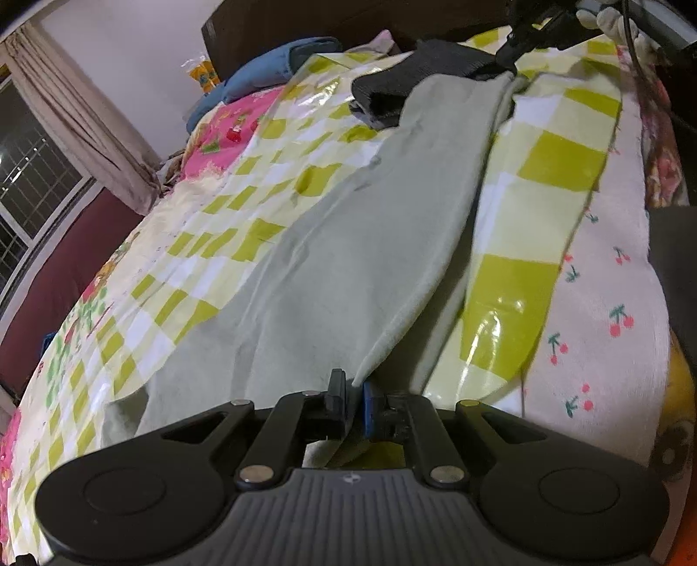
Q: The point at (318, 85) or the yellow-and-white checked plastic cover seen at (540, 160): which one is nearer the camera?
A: yellow-and-white checked plastic cover seen at (540, 160)
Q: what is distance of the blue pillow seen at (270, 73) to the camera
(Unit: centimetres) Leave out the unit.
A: 64.7
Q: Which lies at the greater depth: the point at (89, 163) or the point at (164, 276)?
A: point at (89, 163)
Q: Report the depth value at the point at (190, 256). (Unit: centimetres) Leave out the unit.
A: 45.8
